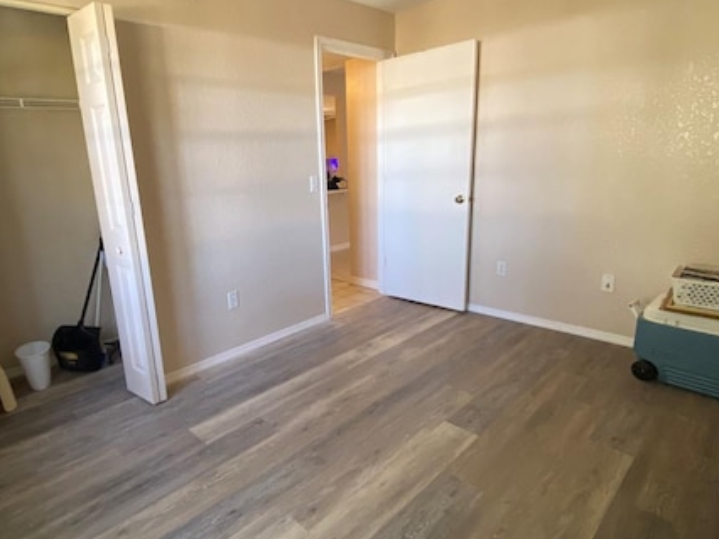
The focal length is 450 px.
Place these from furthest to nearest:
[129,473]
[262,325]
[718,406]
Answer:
[262,325], [718,406], [129,473]

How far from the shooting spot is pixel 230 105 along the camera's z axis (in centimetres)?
272

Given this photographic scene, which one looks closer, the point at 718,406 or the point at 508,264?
the point at 718,406

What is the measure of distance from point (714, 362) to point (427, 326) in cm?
165

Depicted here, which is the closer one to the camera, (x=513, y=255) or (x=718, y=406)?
(x=718, y=406)

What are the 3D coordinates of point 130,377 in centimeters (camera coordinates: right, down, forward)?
(-134, 63, 249)

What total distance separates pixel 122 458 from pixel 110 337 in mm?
1401

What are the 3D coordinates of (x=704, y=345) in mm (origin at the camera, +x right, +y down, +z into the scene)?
(1756, 390, 2470)

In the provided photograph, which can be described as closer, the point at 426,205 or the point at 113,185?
the point at 113,185

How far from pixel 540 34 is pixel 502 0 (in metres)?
0.38

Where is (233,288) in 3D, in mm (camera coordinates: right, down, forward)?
(-866, 125, 2955)

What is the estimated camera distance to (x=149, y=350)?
2315 mm

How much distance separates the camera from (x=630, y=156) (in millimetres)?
2896

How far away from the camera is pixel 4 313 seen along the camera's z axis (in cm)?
268

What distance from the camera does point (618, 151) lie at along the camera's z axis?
9.60 feet

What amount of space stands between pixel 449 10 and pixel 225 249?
8.05 ft

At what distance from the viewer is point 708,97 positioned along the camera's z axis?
2626 mm

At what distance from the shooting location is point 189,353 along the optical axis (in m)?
2.77

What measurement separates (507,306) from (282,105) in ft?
7.41

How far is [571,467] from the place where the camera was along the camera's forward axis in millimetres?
1980

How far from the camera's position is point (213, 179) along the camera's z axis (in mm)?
2719

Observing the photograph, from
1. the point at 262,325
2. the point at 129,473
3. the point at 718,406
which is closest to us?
the point at 129,473

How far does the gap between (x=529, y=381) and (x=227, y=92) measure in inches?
98.5
